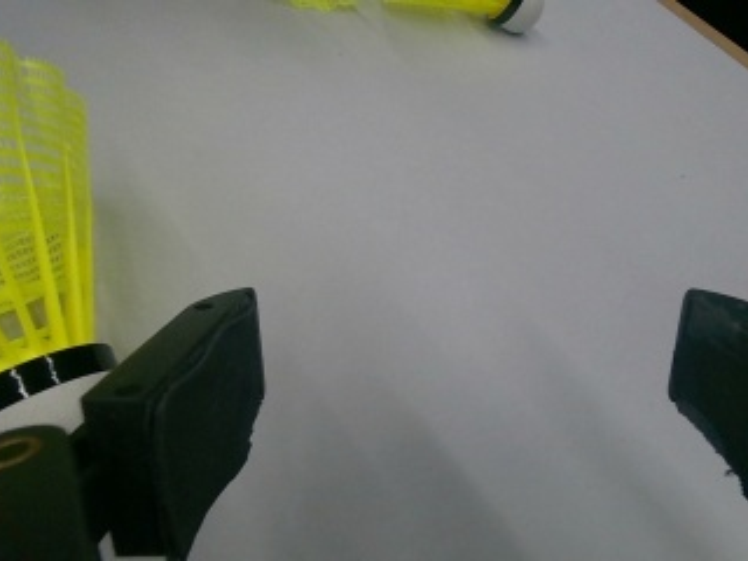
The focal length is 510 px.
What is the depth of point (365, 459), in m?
0.125
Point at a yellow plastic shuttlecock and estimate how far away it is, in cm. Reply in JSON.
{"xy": [12, 347], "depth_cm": 9.2}
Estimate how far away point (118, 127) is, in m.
0.161
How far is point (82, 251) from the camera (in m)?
0.106
